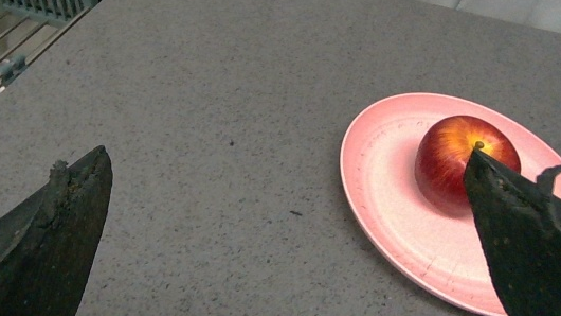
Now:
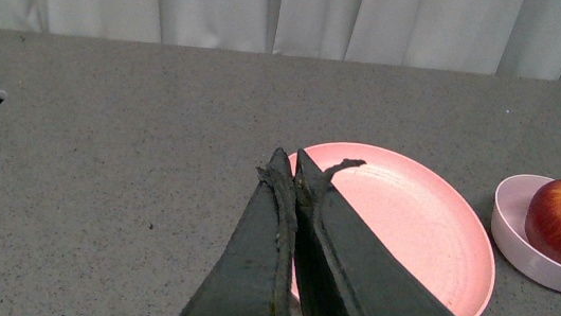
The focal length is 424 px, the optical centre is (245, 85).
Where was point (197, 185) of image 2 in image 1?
[281, 111]
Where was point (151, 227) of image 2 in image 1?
[232, 144]
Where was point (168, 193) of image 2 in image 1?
[252, 114]
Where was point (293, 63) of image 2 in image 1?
[398, 4]
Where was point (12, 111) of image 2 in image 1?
[109, 11]
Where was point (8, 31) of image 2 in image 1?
out of view
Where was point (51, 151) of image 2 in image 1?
[143, 54]
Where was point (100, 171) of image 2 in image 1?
[187, 81]
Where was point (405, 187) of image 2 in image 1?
hidden
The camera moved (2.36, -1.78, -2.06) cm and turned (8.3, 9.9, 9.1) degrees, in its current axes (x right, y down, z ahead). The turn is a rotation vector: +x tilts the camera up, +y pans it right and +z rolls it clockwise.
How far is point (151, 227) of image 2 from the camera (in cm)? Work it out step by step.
Match in image 1: (232, 144)
Lens distortion: small
Corrected for the turn = (232, 144) rotated by (-8.3, -9.9, -9.1) degrees = (171, 217)
Disparity in x = 171 - 151 = 20 px
Pixels from centre = 171 - 245 = -74 px
Depth = (focal length · move right - pixels from centre · move ahead) / disparity = (424 · 2.36 - (-74) · (-2.06)) / 20 = (1000.64 - 152.44) / 20 = 848.2 / 20 = 42.4 cm
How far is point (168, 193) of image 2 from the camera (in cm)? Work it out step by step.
Match in image 1: (252, 114)
Lens distortion: small
Corrected for the turn = (252, 114) rotated by (-8.3, -9.9, -9.1) degrees = (187, 182)
Disparity in x = 187 - 168 = 19 px
Pixels from centre = 187 - 245 = -58 px
Depth = (focal length · move right - pixels from centre · move ahead) / disparity = (424 · 2.36 - (-58) · (-2.06)) / 19 = (1000.64 - 119.48) / 19 = 881.16 / 19 = 46.4 cm
